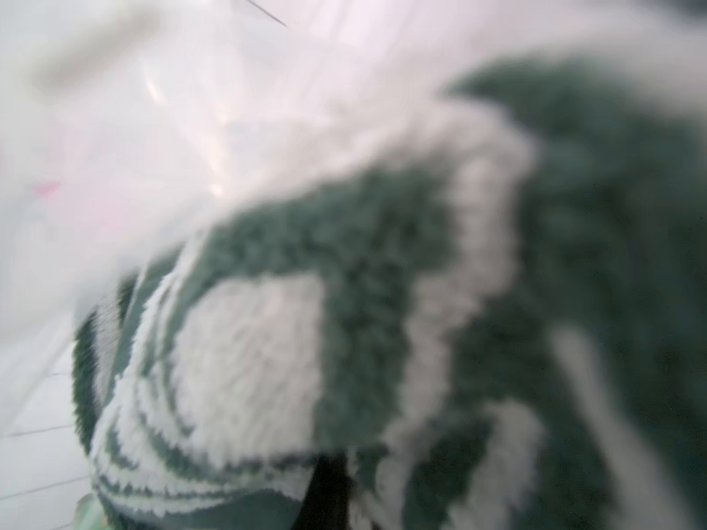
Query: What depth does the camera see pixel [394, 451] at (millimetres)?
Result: 72 mm
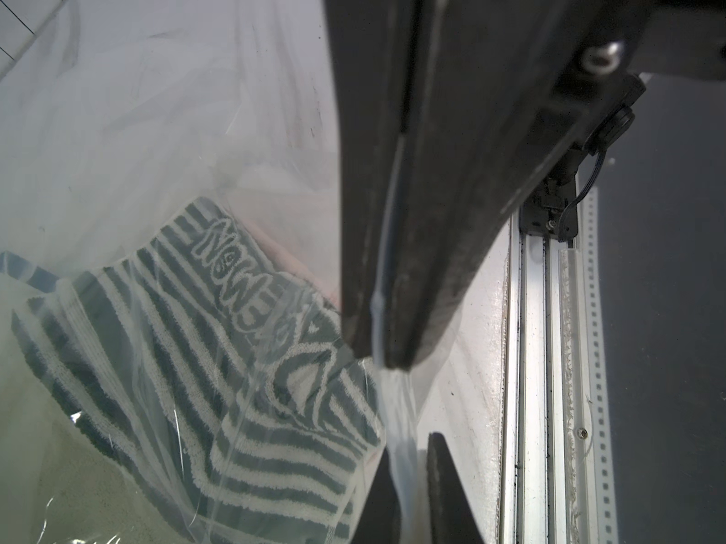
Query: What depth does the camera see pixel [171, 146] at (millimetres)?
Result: 416 mm
